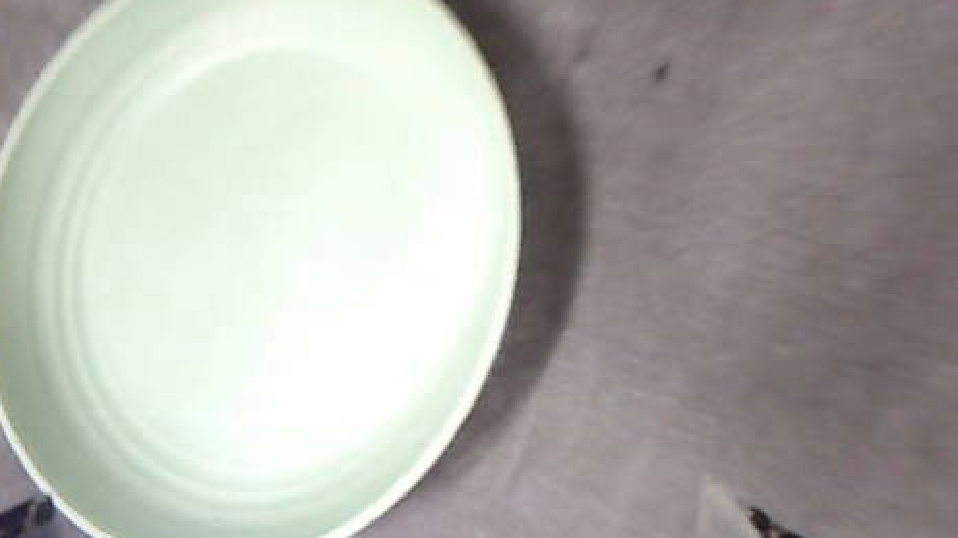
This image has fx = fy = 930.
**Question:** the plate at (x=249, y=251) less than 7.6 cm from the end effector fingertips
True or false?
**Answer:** False

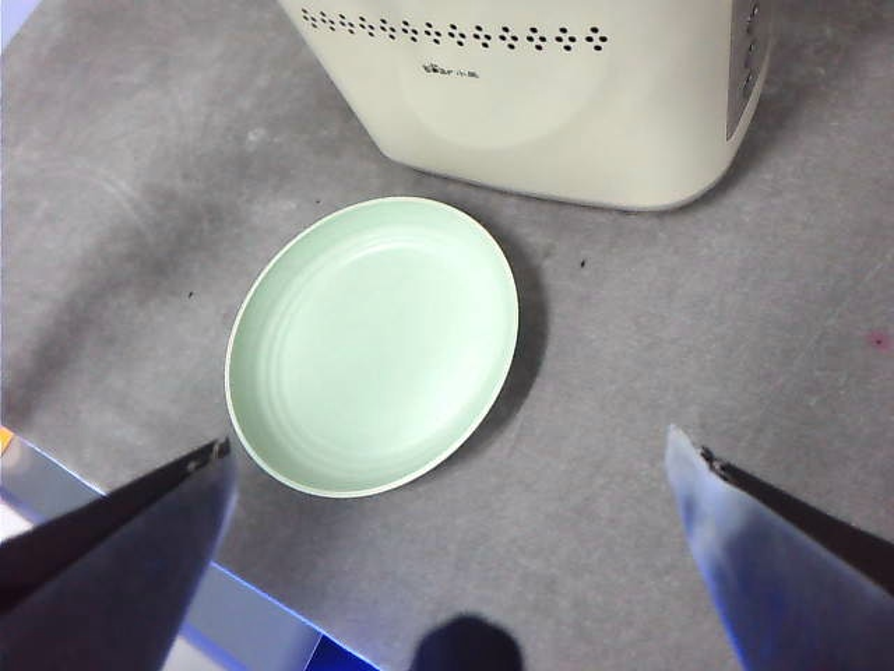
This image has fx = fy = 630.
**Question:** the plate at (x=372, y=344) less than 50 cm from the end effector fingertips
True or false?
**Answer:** True

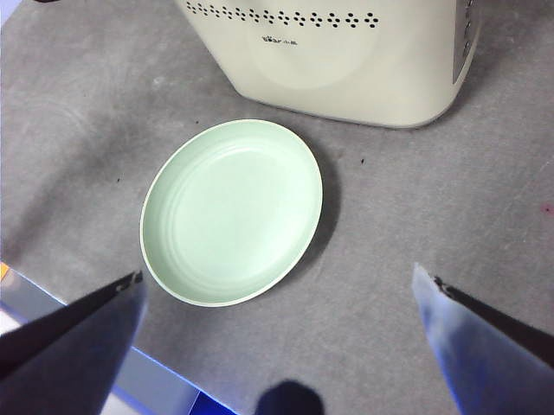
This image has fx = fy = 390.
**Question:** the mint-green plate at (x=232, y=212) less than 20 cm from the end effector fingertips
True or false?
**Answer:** False

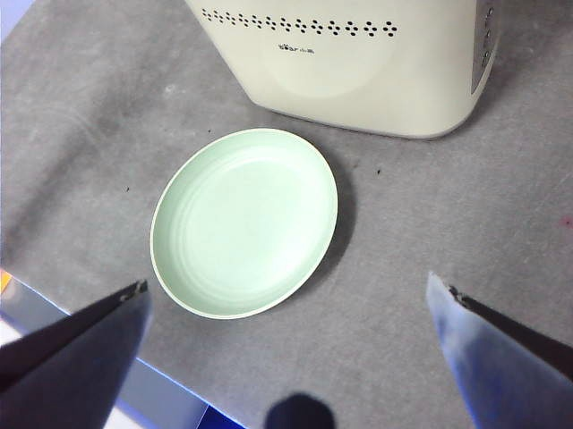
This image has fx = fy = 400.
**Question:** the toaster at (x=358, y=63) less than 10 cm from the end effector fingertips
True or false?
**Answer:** False

